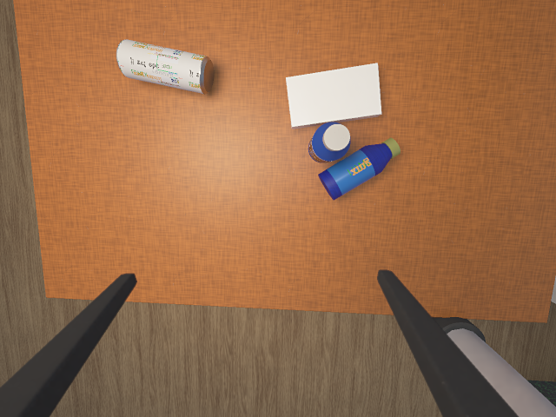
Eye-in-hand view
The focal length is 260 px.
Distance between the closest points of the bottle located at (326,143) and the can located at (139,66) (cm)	18.0
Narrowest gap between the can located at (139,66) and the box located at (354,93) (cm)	11.7
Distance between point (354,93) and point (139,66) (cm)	32.4
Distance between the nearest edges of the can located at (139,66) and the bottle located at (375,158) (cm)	21.9
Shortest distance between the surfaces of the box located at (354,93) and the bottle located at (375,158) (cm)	3.9
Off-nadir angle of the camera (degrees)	9
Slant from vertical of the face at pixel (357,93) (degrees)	90
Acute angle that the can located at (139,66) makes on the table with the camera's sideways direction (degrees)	12
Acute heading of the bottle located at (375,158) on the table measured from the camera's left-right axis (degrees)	32
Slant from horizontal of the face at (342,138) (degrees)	0
